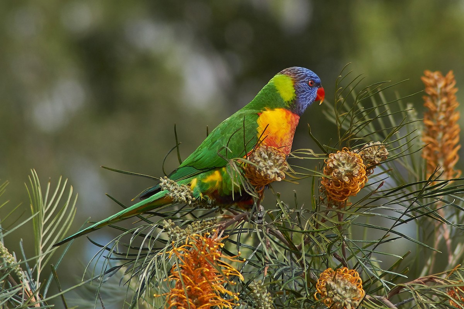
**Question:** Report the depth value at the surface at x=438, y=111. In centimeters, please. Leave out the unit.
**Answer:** 45.1

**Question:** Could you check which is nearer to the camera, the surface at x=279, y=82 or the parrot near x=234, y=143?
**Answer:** parrot near x=234, y=143

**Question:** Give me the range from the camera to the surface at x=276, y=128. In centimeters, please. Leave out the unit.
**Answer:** 56.5

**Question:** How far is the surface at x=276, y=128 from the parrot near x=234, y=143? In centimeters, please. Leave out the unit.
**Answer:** 5.0

